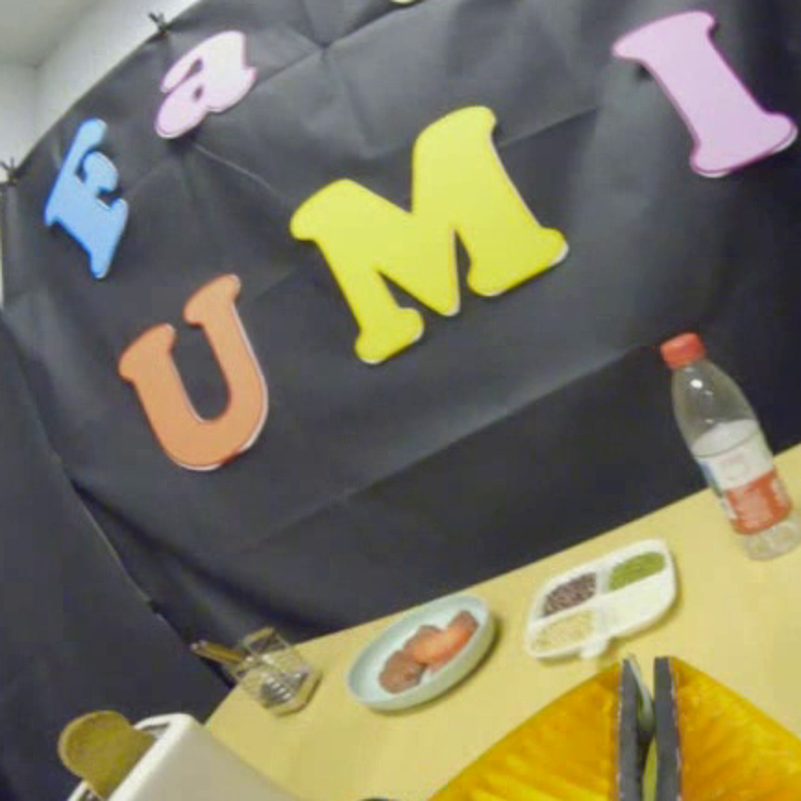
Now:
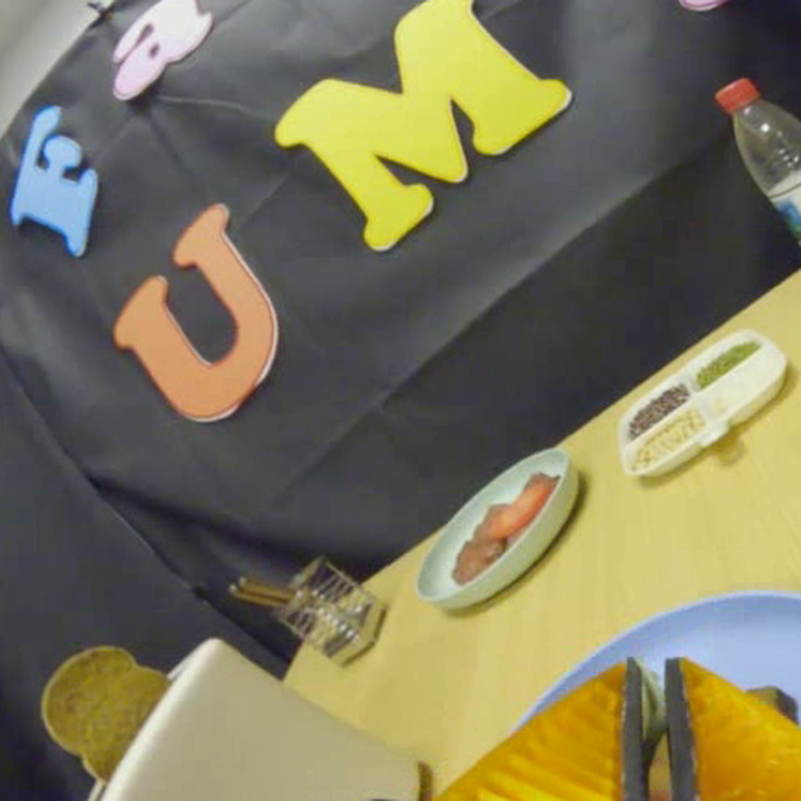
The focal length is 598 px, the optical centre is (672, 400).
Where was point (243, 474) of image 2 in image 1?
[214, 520]
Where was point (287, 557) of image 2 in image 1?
[242, 601]
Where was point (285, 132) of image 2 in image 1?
[299, 225]
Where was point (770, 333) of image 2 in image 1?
[675, 556]
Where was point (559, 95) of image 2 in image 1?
[555, 247]
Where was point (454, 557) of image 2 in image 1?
[382, 661]
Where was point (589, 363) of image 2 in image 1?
[534, 504]
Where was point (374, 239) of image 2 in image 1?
[364, 351]
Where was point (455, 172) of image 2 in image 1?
[447, 306]
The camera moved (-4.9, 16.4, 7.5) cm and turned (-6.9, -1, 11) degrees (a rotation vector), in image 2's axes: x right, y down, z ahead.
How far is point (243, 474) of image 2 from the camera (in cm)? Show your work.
In image 1: (214, 520)
Lens distortion: too large to triangulate
Depth ≈ 76.2 cm
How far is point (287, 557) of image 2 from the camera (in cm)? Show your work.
In image 1: (242, 601)
Lens distortion: too large to triangulate
Depth ≈ 80.4 cm
